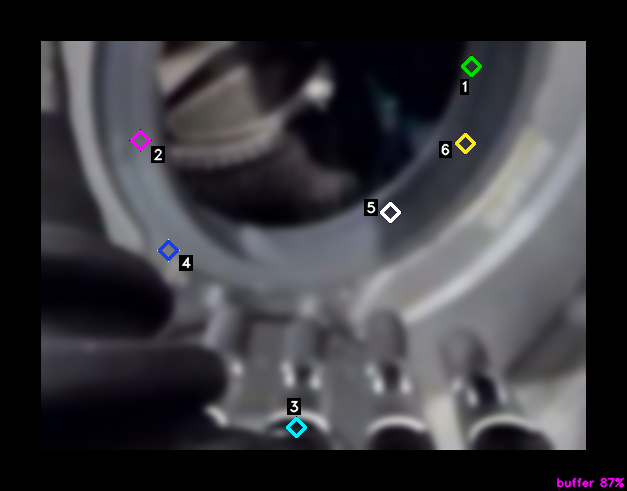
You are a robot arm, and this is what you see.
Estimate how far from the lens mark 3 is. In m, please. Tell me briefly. It's about 0.123m away.
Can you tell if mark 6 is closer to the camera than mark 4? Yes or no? no
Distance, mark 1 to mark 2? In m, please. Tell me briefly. 0.282m
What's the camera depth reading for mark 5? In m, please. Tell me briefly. The depth is 0.477m.
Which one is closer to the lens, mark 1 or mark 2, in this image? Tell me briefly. That would be mark 2.
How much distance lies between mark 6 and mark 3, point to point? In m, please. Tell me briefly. It comes to 0.388m.
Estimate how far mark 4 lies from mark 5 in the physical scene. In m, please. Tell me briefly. Somewhere around 0.214m.
